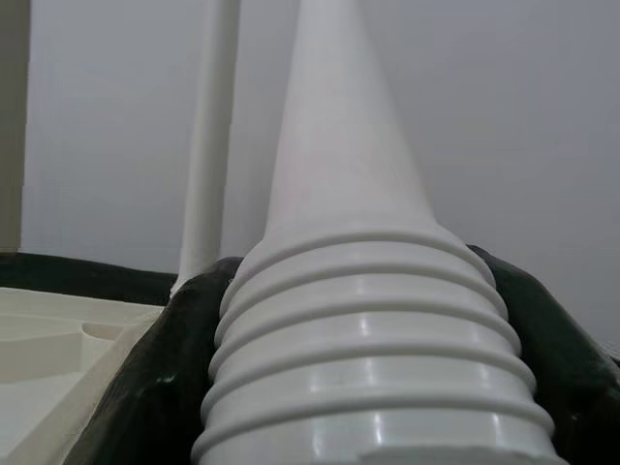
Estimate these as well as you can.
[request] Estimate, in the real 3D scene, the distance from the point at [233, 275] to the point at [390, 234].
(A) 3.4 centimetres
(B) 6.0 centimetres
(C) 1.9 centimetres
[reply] (A)
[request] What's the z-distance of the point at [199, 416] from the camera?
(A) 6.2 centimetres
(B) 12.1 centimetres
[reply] (A)
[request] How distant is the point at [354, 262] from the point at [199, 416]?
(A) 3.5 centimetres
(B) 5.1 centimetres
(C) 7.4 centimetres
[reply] (A)
